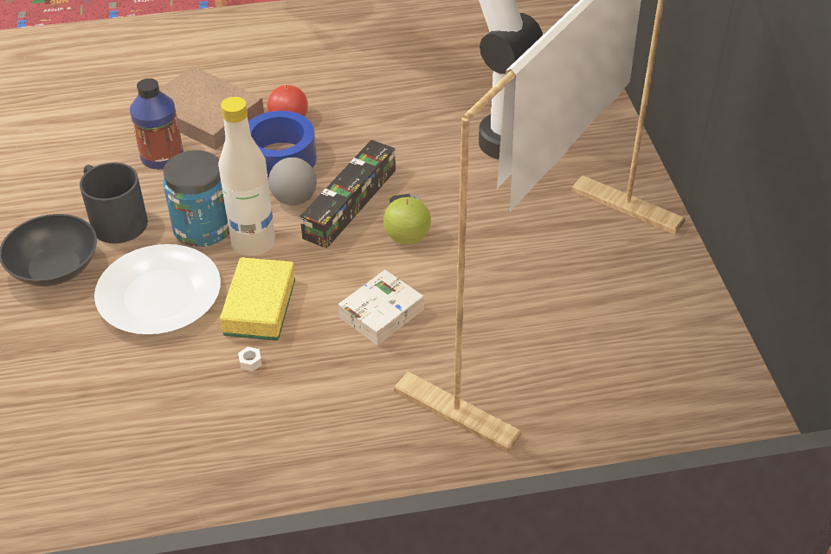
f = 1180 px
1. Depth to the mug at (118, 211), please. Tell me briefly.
That's 5 ft.
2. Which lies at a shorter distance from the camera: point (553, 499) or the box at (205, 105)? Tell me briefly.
I'd say point (553, 499).
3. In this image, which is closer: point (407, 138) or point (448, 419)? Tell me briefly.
Going with point (448, 419).
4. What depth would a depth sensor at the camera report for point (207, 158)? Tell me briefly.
Depth: 5 ft.
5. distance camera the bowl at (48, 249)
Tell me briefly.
5 ft.
